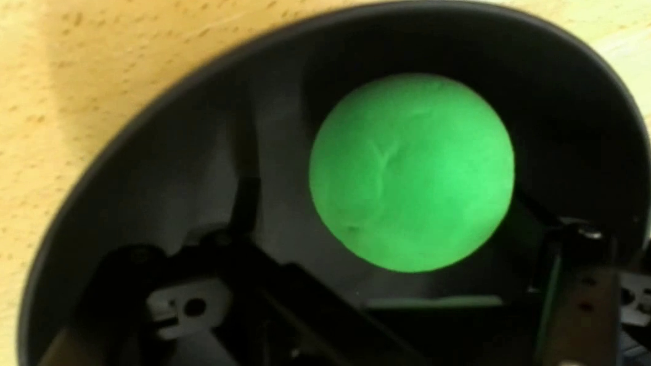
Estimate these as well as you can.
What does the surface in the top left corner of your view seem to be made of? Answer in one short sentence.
It seems to be made of light-coloured wood.

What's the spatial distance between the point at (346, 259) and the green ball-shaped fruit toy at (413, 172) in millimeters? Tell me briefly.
Estimated: 77 millimeters.

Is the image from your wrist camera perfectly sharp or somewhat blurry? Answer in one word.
Blurry

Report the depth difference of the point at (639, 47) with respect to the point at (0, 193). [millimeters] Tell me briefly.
Close to 45 millimeters.

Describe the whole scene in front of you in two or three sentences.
A bright green, round object with a few creases on its surface sits inside a black, curved container. The container rests on a light wood-grain surface, and dark mechanical gripper parts with some metal pieces show along the bottom of the view.

